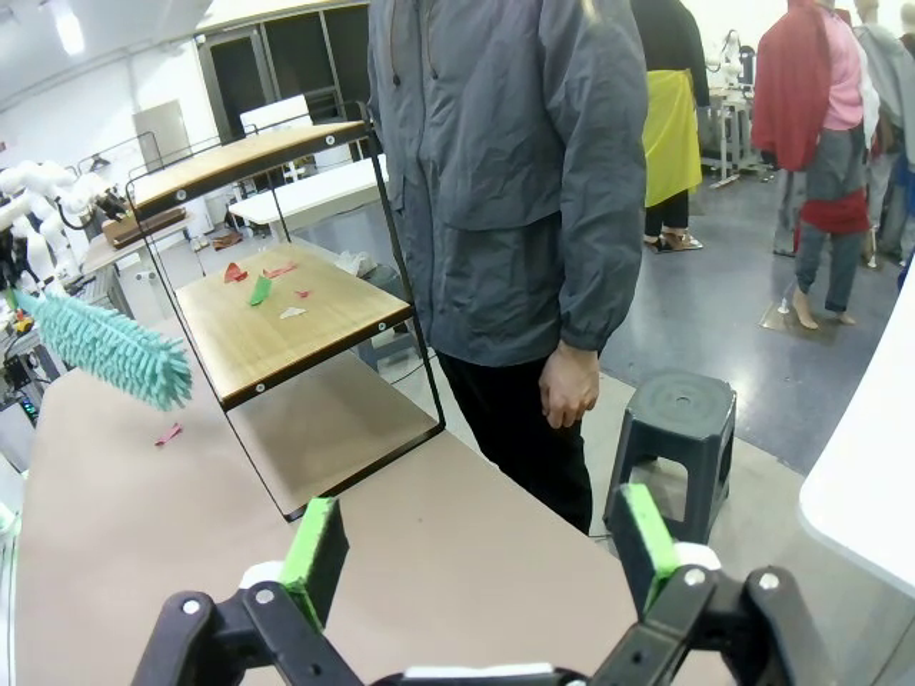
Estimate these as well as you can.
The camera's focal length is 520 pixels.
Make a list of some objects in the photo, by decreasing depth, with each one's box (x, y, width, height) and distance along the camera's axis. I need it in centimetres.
1. dark gray plastic stool: [356, 264, 64, 108]; 231.8 cm
2. clothed mannequin: [632, 0, 79, 252]; 215.5 cm
3. white table: [80, 213, 114, 63]; 203.9 cm
4. white table: [229, 159, 150, 71]; 183.1 cm
5. clothed mannequin: [753, 0, 116, 329]; 143.0 cm
6. dark gray plastic stool: [603, 372, 133, 173]; 112.7 cm
7. red paper scrap: [224, 263, 25, 20]; 70.6 cm
8. green paper scrap: [250, 276, 22, 30]; 61.9 cm
9. white table: [799, 277, 116, 319]; 36.8 cm

